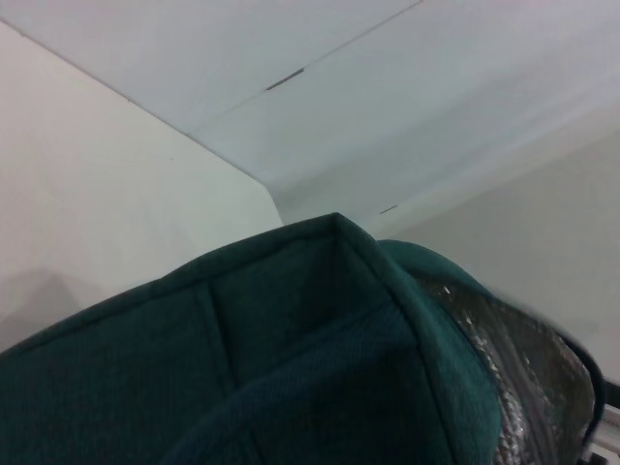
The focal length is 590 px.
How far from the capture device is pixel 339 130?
0.792 m

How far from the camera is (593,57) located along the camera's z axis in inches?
36.00

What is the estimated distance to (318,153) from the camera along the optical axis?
83.7 cm

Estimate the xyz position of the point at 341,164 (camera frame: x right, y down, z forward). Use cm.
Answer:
(5.8, -11.1, 92.0)

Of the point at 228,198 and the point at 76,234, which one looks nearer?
the point at 76,234

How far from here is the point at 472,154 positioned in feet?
3.805

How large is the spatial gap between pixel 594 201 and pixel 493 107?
0.697 m

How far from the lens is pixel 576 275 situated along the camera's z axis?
1504mm

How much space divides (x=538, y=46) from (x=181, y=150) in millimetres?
500

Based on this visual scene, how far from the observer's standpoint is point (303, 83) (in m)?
0.633

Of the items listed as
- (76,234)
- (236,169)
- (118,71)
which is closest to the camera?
(76,234)

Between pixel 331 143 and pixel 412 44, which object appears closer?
pixel 412 44

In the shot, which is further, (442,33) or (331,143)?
(331,143)

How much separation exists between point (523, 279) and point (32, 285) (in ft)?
4.601

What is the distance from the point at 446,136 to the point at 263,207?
1.198 ft

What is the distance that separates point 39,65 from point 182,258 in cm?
18.4

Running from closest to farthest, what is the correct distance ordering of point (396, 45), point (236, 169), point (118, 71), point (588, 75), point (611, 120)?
point (118, 71) → point (396, 45) → point (236, 169) → point (588, 75) → point (611, 120)

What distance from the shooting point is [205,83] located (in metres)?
0.559

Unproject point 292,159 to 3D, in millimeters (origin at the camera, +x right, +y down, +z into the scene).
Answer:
(-17, -105, 819)

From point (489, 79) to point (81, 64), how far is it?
572mm

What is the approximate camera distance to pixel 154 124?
1.867 ft

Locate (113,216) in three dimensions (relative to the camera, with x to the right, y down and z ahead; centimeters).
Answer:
(-13.7, -1.3, 42.8)

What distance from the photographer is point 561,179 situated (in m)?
1.497
